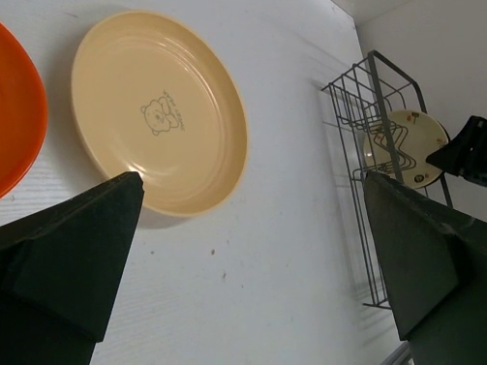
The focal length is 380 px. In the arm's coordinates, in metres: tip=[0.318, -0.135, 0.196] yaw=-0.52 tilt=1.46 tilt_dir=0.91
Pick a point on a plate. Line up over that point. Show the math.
Plate: pixel (158, 108)
Spot straight below the gripper: (44, 248)
Gap right in the image ~ 0.066 m
Gap up in the image ~ 0.143 m
Image right, in the arm's axes = (cos(yaw), sin(yaw)) = (cos(-0.52), sin(-0.52)) = (0.868, -0.497)
Image up, in the arm's axes = (-sin(yaw), cos(yaw)) = (0.497, 0.868)
Move = gap right * image right + gap up * image up = 0.066 * (0.868, -0.497) + 0.143 * (0.497, 0.868) = (0.128, 0.091) m
New position = tip + move = (0.318, -0.135) + (0.128, 0.091) = (0.446, -0.044) m
Distance to move = sqrt(0.128**2 + 0.091**2) = 0.157 m
Lined up before moving (within 0.02 m)? 0.157 >= 0.02, so no
